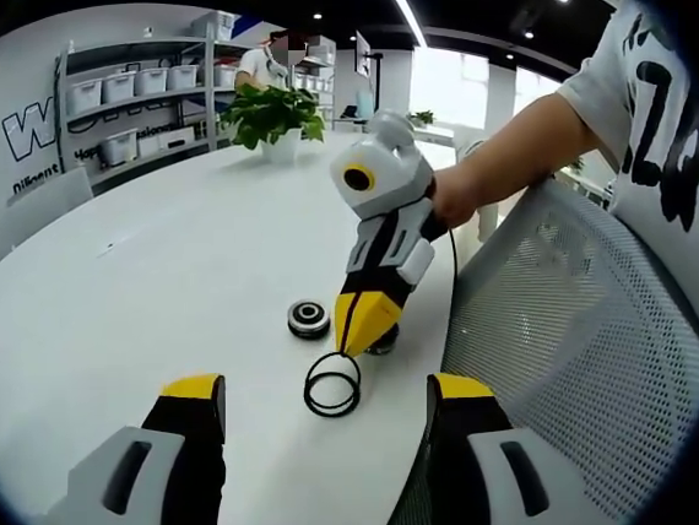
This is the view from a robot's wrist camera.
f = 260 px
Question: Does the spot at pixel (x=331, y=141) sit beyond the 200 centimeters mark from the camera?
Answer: No.

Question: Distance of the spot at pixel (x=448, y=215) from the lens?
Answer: ~23 centimeters.

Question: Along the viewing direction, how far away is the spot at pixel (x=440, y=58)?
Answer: ~387 centimeters.

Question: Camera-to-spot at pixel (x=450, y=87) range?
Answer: ~413 centimeters.

